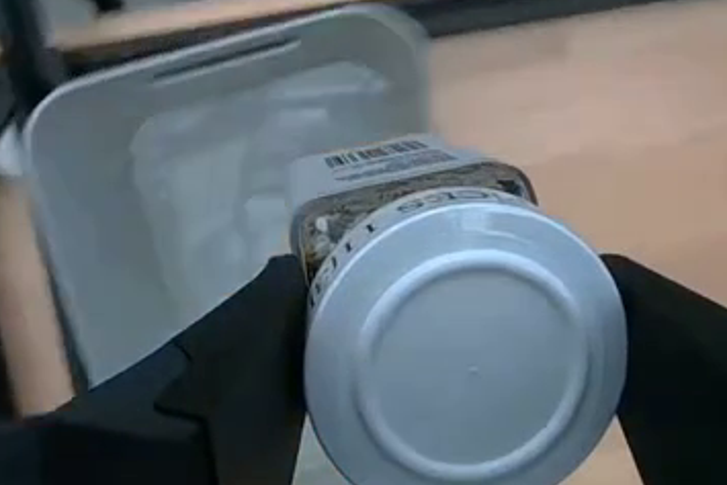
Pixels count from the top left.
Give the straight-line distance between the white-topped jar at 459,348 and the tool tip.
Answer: 26 mm from the fingertips.
